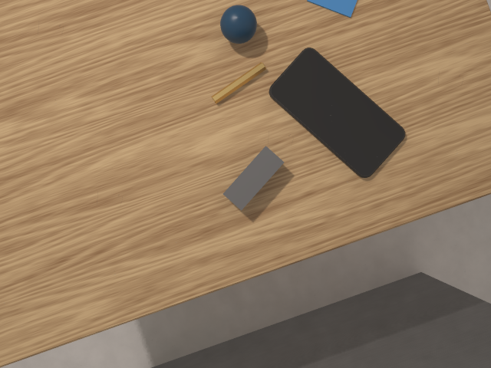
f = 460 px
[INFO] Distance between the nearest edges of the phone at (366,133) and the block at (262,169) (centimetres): 4.6cm
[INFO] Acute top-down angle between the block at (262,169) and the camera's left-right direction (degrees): 48 degrees
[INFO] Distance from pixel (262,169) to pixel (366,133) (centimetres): 12.3cm
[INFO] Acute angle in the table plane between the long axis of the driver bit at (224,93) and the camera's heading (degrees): 56 degrees
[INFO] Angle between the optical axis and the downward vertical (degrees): 1 degree
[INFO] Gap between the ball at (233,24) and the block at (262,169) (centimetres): 11.5cm
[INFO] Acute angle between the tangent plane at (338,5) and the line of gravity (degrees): 90 degrees
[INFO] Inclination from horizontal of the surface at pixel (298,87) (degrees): 0 degrees
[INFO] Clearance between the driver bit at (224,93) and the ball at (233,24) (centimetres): 2.7cm
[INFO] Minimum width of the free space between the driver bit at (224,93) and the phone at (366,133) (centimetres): 1.6cm
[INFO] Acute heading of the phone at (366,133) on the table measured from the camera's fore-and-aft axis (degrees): 47 degrees
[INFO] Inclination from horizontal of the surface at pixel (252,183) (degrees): 0 degrees
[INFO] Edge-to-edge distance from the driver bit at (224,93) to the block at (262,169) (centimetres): 7.1cm
